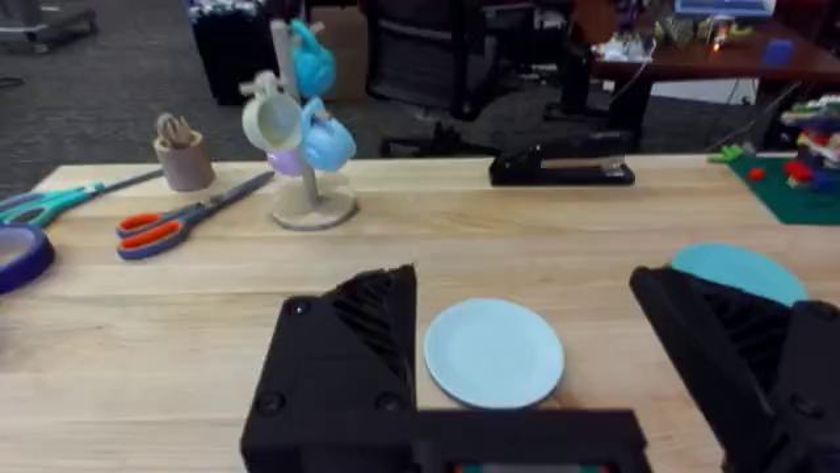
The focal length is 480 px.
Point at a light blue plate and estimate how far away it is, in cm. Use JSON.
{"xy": [492, 354], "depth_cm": 39.8}
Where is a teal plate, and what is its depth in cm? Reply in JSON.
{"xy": [738, 273], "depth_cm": 47.3}
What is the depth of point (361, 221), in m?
0.56
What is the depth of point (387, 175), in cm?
64.5
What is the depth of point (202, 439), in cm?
34.8
